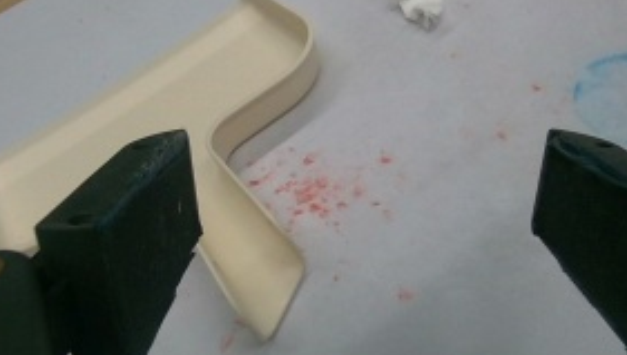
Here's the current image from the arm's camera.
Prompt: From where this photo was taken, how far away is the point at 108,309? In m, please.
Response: Its depth is about 0.075 m.

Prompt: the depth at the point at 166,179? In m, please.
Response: 0.095 m from the camera.

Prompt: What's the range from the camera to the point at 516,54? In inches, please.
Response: About 8.2 in.

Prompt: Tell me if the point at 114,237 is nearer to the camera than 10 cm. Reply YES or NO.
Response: YES

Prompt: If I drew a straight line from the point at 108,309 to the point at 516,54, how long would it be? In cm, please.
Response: Around 19.5 cm.

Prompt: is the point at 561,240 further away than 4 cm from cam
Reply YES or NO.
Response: YES

